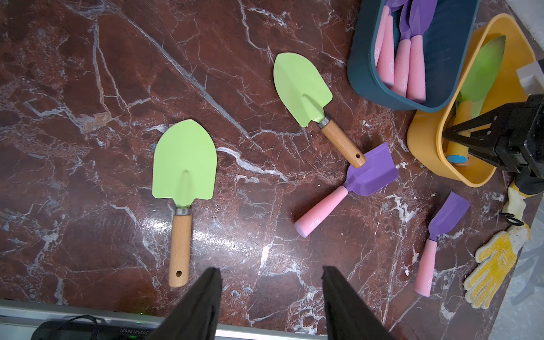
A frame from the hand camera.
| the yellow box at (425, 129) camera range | 31.0 cm |
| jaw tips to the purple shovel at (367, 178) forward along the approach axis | 22.4 cm |
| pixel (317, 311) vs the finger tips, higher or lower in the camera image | Lower |
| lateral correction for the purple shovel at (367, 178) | Right |
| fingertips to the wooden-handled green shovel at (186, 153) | 19.8 cm |
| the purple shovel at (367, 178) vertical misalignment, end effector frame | Down: 7.5 cm |
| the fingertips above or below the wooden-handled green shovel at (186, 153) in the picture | Below |
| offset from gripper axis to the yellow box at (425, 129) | Right: 25.3 cm; up: 0.3 cm |
